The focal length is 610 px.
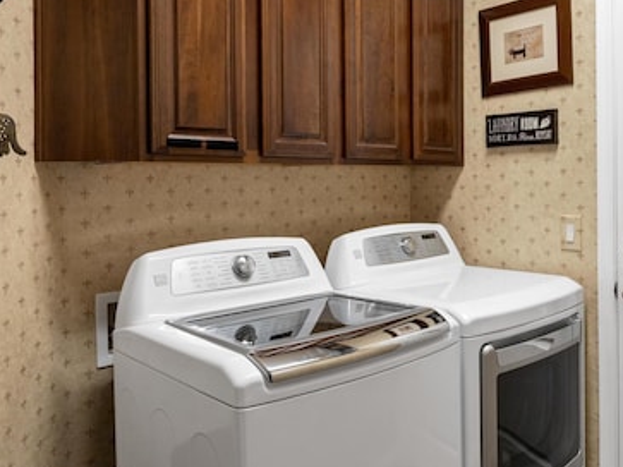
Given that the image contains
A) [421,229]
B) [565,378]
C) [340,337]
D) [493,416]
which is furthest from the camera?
[421,229]

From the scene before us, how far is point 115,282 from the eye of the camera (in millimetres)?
1941

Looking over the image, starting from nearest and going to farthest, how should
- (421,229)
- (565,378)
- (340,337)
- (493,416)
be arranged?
(340,337)
(493,416)
(565,378)
(421,229)

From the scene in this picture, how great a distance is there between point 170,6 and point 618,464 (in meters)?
2.12

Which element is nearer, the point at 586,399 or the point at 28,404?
the point at 28,404

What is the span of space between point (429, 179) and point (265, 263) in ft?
3.74

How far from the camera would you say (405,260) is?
7.56 feet

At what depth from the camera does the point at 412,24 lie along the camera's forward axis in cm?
232

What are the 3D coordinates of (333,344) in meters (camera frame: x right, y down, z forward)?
(0.05, 0.25, 1.41)

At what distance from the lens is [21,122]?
5.48 ft

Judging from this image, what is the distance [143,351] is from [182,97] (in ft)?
2.24

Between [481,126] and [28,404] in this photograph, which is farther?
[481,126]

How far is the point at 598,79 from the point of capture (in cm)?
210

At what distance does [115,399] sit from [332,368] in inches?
28.7

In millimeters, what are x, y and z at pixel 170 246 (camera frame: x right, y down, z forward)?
(-461, 41, 2064)

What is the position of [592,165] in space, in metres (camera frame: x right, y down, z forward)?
(1.02, -0.25, 2.14)

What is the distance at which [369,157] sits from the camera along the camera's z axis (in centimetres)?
219

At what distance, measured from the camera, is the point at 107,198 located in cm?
192

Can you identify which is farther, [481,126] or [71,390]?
[481,126]

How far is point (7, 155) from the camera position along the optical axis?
5.35ft

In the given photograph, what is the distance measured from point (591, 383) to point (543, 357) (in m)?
0.48

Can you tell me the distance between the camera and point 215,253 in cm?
186

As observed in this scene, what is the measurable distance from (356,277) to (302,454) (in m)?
0.88
